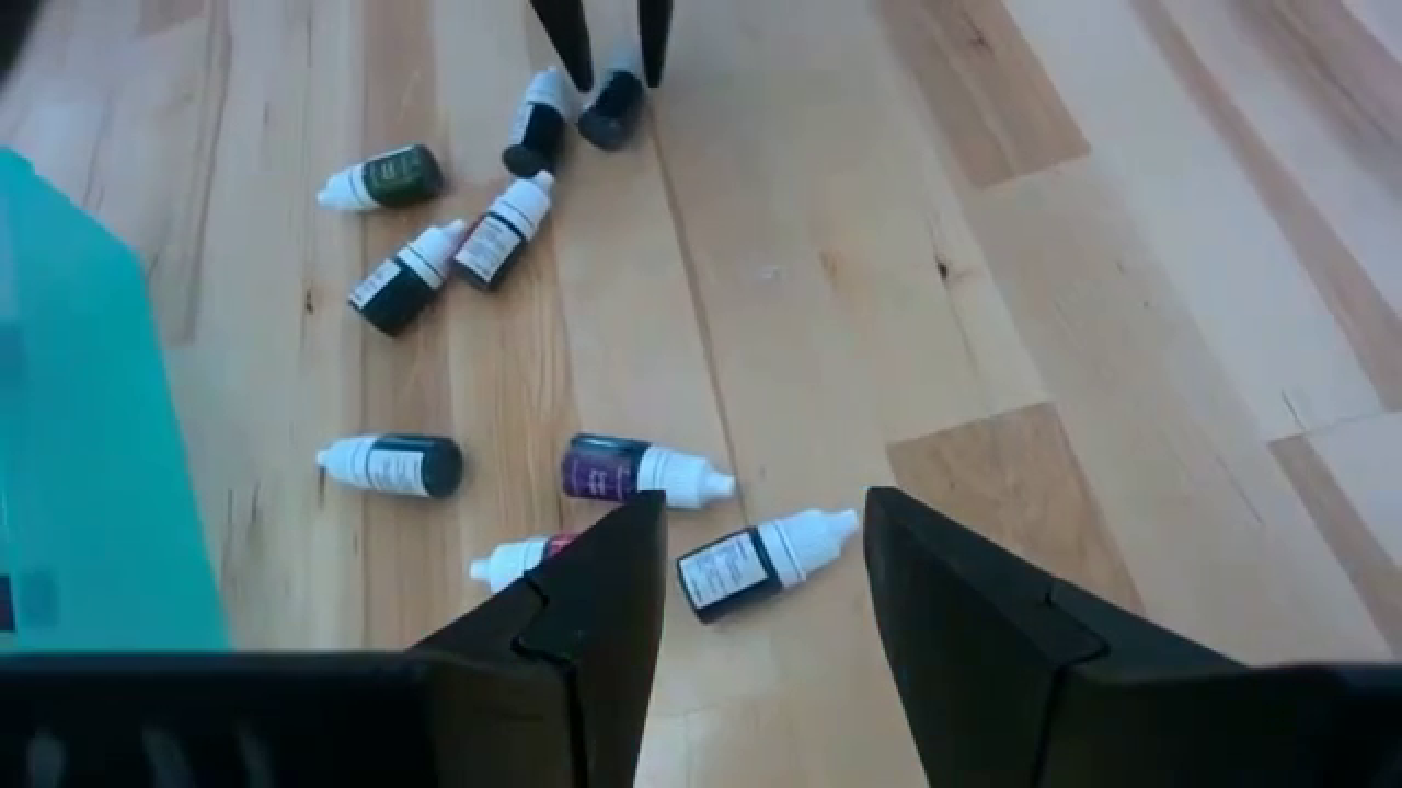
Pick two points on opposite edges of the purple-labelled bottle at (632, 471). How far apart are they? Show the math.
Real size ≈ 5.0 cm
Endpoints: (561, 462), (735, 484)
Apparent size = √((735 − 561)² + (484 − 462)²) = 175 px
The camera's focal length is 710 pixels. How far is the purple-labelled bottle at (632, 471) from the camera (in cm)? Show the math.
Depth = focal length × real size / apparent size = 710 × 5.0 / 175 = 20.3 cm
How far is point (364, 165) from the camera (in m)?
0.271
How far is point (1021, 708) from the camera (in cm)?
6.4
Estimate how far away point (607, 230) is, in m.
0.253
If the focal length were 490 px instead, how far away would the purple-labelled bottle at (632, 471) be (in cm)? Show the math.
Depth = focal length × real size / apparent size = 490 × 5.0 / 175 = 14.0 cm
